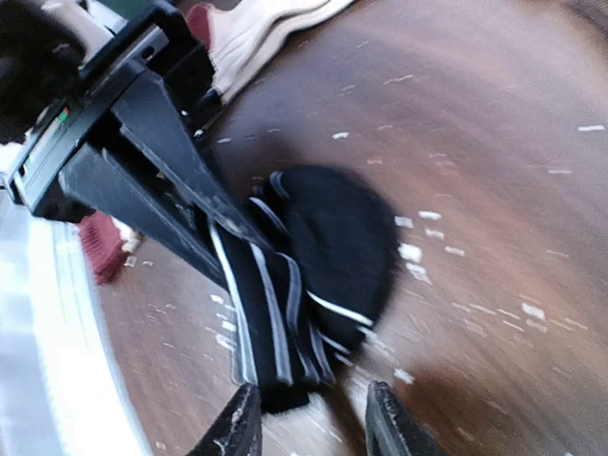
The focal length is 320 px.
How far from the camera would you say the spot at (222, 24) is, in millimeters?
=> 201 millimeters.
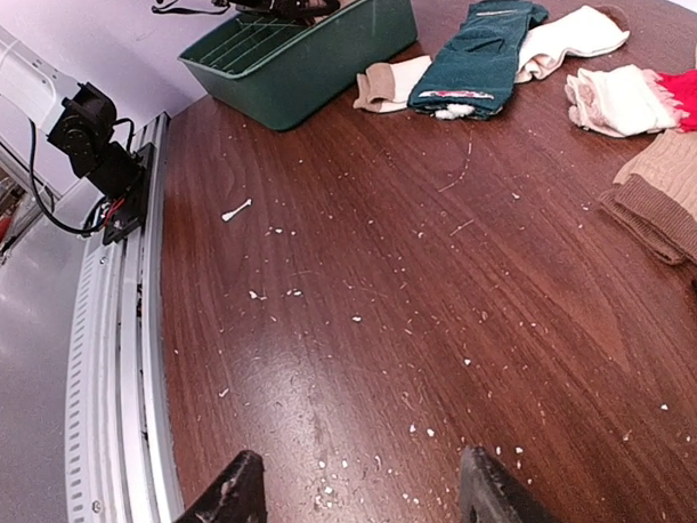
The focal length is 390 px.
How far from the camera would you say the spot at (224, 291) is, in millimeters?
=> 290 millimeters.
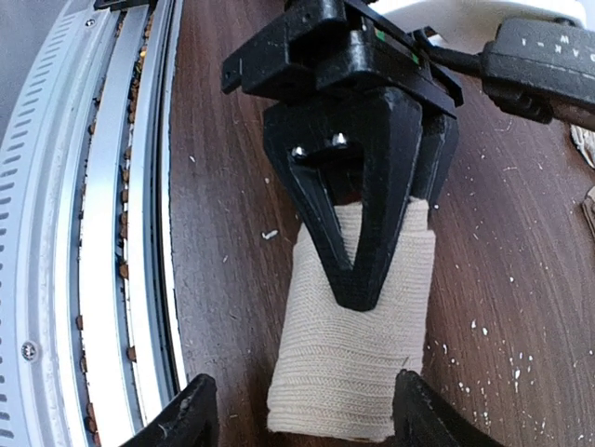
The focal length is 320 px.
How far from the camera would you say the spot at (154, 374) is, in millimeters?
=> 128 millimeters.
